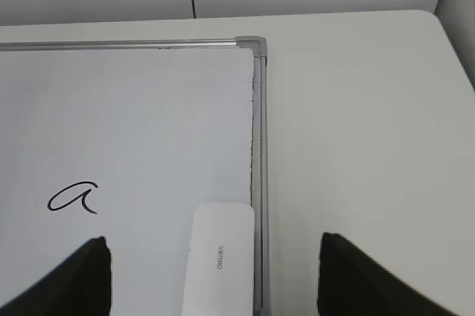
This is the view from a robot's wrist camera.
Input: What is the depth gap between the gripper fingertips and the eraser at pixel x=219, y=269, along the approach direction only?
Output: 18.6 centimetres.
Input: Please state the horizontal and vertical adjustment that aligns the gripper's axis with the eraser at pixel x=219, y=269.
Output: 0.9 centimetres to the right, 14.3 centimetres down.
